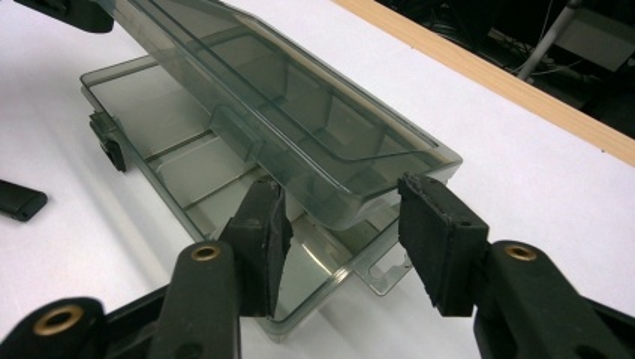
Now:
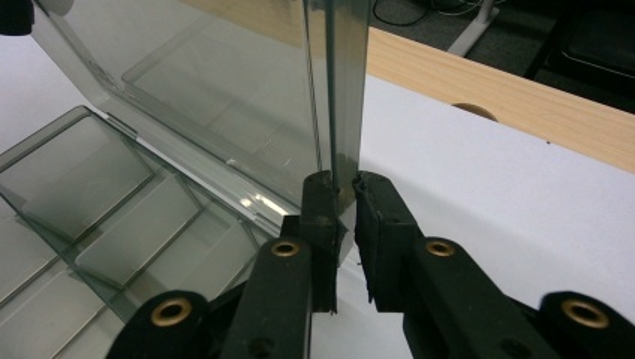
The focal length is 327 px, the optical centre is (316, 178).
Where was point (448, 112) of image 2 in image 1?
[519, 112]
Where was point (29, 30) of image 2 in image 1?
moved
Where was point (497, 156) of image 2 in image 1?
[560, 150]
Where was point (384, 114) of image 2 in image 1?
[468, 101]
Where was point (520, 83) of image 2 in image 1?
[575, 112]
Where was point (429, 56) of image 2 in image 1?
[500, 75]
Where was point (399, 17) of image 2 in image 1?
hidden
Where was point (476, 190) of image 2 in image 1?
[542, 168]
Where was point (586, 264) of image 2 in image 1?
[628, 235]
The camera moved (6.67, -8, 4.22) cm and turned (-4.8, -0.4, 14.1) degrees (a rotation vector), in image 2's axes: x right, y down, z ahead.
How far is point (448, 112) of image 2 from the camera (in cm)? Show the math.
Same point in image 1: (519, 112)
Lens distortion: small
Without the rotation = (519, 112) rotated by (4.8, 0.4, -14.1) degrees = (501, 33)
Parallax in y = 33 − 112 = -79 px
Pixels from centre = 33 − 178 = -145 px
Depth = (focal length × move down − pixels from centre × move ahead) ÷ parallax = (327 × (-8) − (-145) × 4.22) ÷ (-79) = (-2616 − (-611.9)) ÷ (-79) = -2004.1 ÷ (-79) = 25.4 cm
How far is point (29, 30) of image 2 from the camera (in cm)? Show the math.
Same point in image 1: it moved, so can't triangulate
Estimated depth ≈ 17.1 cm
